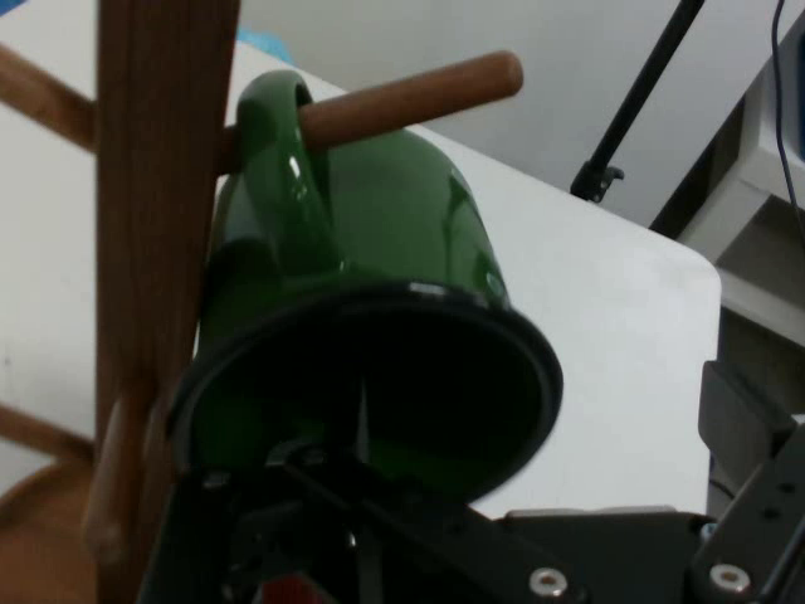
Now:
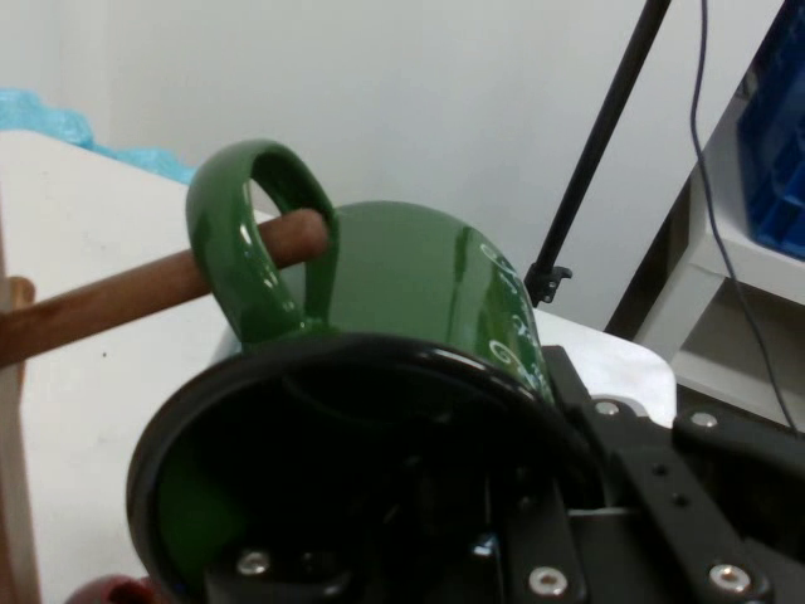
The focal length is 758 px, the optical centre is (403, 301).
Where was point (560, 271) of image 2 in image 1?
[613, 171]
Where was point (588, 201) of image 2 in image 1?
[643, 106]
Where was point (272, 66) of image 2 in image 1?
out of view
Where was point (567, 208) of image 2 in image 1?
[630, 107]
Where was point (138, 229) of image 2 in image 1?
hidden
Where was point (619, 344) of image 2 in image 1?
[669, 245]
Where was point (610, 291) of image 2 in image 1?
[652, 200]
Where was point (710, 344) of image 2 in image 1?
[745, 263]
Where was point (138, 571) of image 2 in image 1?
hidden
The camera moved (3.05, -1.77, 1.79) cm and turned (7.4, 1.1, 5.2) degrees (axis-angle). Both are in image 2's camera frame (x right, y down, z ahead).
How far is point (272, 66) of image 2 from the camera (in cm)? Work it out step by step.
Match in image 1: out of view, so can't triangulate
Estimated depth ~ 97.1 cm
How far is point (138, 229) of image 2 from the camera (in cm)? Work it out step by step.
Match in image 1: hidden, so can't triangulate
Estimated depth ~ 58.6 cm
